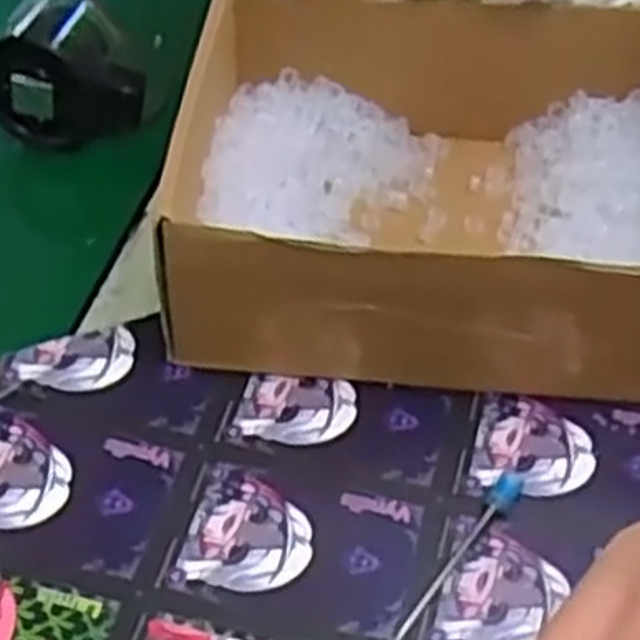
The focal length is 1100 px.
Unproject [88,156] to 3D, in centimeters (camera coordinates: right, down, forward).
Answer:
(-12.0, -8.3, 58.5)

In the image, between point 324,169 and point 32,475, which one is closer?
point 32,475

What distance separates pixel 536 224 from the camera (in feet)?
1.603

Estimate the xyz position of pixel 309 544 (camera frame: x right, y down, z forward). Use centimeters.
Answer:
(-0.4, 8.0, 38.4)

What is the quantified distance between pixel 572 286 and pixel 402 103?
180mm

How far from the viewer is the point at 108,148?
1.900 ft

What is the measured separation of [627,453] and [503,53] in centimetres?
19.9

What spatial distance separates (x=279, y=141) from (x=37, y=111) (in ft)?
0.435

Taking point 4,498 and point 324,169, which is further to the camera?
point 324,169

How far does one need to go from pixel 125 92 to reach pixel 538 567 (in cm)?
31.8

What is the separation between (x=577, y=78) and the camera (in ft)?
1.711

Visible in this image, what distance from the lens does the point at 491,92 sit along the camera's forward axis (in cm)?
53.0

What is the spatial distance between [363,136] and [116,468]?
0.207 m

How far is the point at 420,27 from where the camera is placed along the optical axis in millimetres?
510

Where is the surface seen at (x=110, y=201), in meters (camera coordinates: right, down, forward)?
(-0.113, -0.062, 0.607)

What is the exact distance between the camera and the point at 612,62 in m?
0.511

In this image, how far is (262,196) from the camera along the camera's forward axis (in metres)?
0.474

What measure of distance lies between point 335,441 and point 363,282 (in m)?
0.063

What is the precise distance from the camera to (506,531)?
1.274 feet

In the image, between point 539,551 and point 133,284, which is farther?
point 133,284

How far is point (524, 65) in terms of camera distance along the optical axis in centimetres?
51.9
